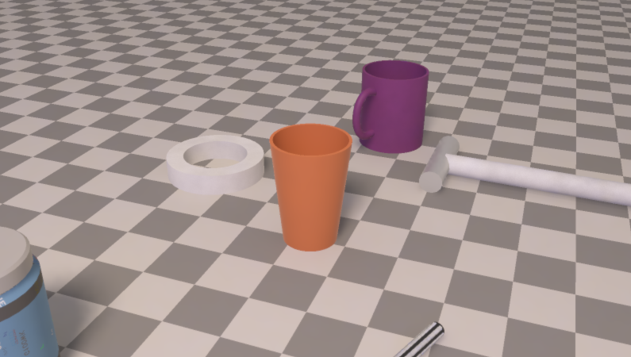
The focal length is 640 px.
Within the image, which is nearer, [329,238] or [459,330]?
[459,330]

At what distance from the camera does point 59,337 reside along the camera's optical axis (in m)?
0.51

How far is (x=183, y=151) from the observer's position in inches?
30.34

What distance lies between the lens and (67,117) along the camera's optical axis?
924 millimetres

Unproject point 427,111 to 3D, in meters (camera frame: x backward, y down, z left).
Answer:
(-0.963, -0.101, -0.168)

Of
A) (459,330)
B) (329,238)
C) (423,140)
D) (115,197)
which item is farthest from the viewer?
(423,140)

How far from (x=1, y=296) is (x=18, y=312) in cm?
1.7

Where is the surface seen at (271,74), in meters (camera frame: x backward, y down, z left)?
(-1.109, -0.179, 0.077)

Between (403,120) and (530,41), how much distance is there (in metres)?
0.65

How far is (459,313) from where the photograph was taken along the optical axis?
544 millimetres

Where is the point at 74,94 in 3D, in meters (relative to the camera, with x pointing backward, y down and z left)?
(-1.010, -0.132, 0.381)

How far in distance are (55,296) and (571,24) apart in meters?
1.29

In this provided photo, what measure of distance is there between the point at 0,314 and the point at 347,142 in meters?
0.33

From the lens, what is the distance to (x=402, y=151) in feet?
2.72

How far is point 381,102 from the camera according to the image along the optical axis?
2.629 ft

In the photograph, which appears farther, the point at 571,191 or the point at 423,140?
the point at 423,140

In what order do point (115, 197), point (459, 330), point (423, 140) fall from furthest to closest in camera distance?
point (423, 140) → point (115, 197) → point (459, 330)

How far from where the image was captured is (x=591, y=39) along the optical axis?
1344 mm

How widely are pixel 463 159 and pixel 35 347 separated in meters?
0.51

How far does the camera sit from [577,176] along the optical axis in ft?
2.36

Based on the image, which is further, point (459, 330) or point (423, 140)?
point (423, 140)

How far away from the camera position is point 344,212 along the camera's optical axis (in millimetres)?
693

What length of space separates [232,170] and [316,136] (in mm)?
136
